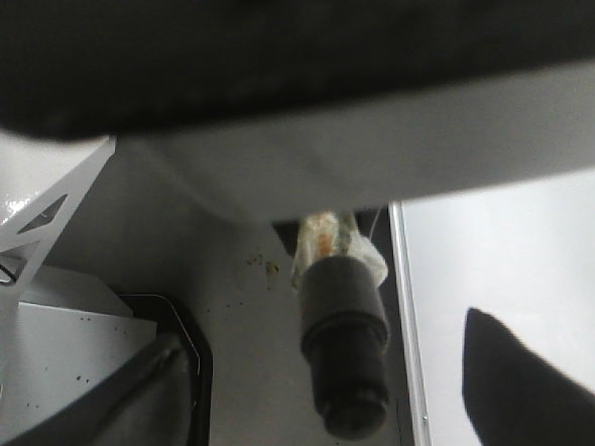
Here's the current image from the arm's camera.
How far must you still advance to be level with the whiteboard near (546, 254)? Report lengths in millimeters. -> 261 mm ahead.
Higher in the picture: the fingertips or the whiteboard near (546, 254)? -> The whiteboard near (546, 254) is higher in the picture.
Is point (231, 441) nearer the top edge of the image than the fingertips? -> No.
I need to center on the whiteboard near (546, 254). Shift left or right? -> For the whiteboard near (546, 254), it's right.
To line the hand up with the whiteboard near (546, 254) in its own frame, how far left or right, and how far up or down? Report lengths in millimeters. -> It's 171 mm right and 83 mm down.
